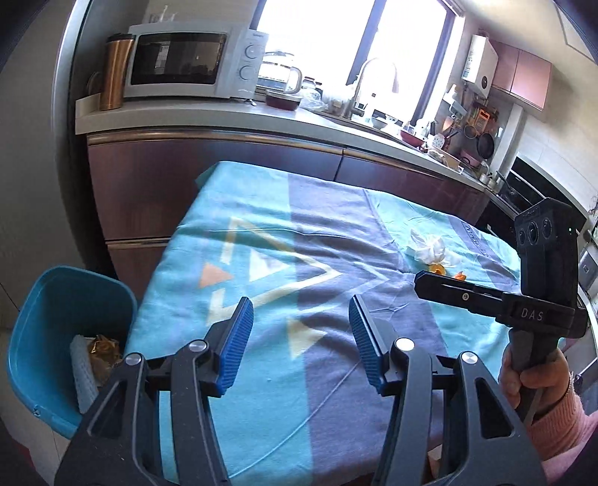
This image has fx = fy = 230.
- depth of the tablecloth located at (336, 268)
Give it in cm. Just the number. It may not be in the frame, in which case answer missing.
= 25.8
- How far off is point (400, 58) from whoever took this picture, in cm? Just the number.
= 111.4
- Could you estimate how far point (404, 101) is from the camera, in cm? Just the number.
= 137.7
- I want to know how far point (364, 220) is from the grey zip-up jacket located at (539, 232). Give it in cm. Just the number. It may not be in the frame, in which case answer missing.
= missing
